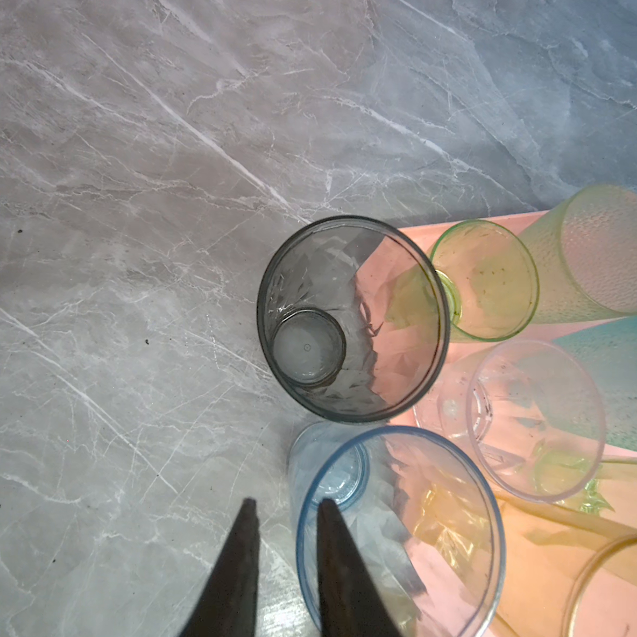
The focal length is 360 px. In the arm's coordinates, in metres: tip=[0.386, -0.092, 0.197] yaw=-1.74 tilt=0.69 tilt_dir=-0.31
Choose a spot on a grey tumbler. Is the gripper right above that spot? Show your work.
Grey tumbler: pixel (350, 317)
Where the gripper would land: (263, 441)
Offset right in the image ≈ 0.069 m
Offset up in the image ≈ 0.089 m
Image right, in the arm's axes = (cos(yaw), sin(yaw)) = (cos(-1.74), sin(-1.74)) = (-0.168, -0.986)
Image up, in the arm's axes = (-sin(yaw), cos(yaw)) = (0.986, -0.168)
Move = offset right · image right + offset up · image up = 0.069 · (-0.168, -0.986) + 0.089 · (0.986, -0.168) = (0.076, -0.083) m
Target = tip + move = (0.386, -0.092) + (0.076, -0.083) = (0.462, -0.175) m
Distance to move = √(0.076² + (-0.083)²) = 0.113 m
Lined up (within 0.02 m)? 0.113 ≥ 0.02, so no
